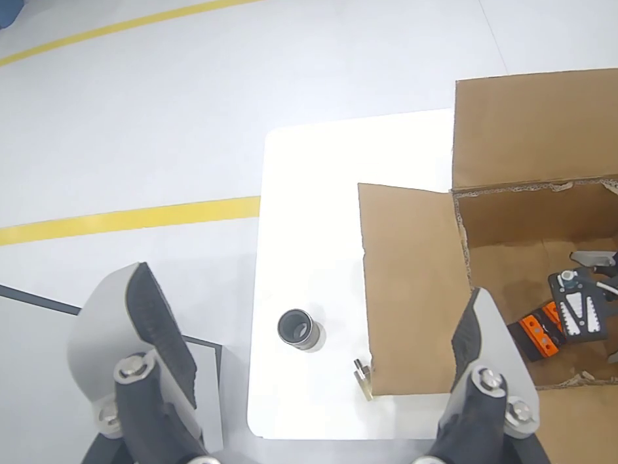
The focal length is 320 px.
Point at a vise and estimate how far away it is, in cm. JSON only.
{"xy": [539, 337], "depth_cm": 41.0}
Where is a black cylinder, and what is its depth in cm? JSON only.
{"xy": [299, 329], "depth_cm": 44.6}
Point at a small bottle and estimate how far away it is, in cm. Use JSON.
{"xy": [362, 386], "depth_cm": 46.7}
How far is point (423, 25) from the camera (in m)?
1.58
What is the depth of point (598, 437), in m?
0.26
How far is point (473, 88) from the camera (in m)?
0.33
